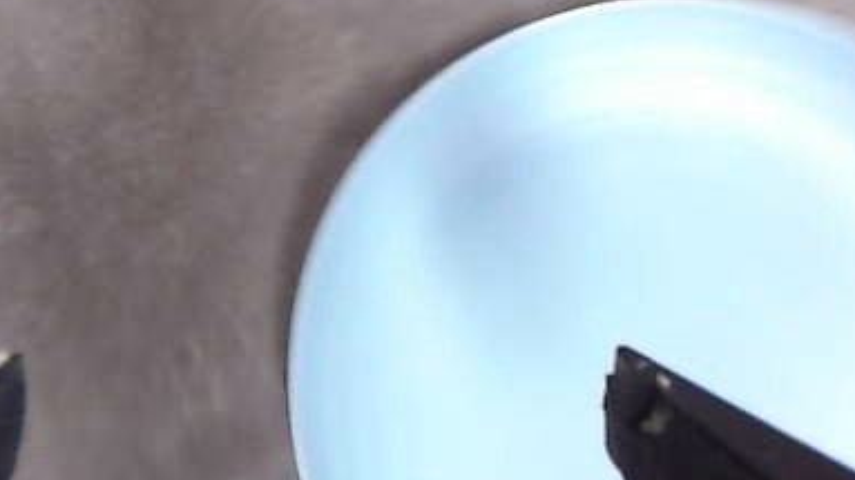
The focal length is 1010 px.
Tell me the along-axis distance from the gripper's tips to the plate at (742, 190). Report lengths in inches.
5.7 inches

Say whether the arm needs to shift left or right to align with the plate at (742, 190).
right

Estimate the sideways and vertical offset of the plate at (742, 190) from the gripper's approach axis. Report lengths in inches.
4.6 inches to the right / 1.1 inches down

